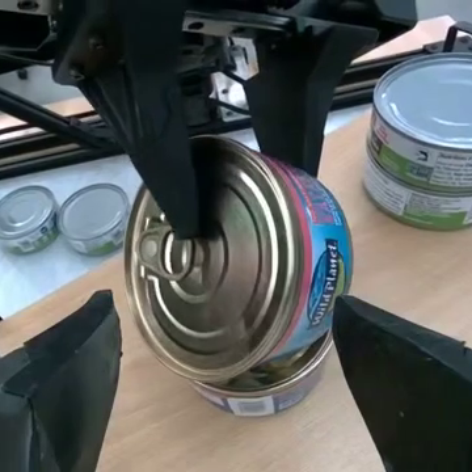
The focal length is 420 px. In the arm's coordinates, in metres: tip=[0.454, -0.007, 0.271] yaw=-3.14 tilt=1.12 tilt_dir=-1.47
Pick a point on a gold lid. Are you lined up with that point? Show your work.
Gold lid: at (219, 289)
Where the gripper would land if it went straight down: (267, 451)
Error right in the image ≈ -0.007 m
Error up in the image ≈ 0.027 m
Image right, in the arm's axes = (cos(yaw), sin(yaw)) = (cos(-3.14), sin(-3.14)) = (-1.000, -0.002)
Image up, in the arm's axes = (-sin(yaw), cos(yaw)) = (0.002, -1.000)
Move = error right · image right + error up · image up = -0.007 · (-1.000, -0.002) + 0.027 · (0.002, -1.000) = (0.007, -0.027) m
Goal = tip + move = (0.454, -0.007) + (0.007, -0.027) = (0.461, -0.034) m
Length of the move = √(0.007² + (-0.027)²) = 0.028 m
Lined up (within 0.02 m)? 0.028 ≥ 0.02, so no
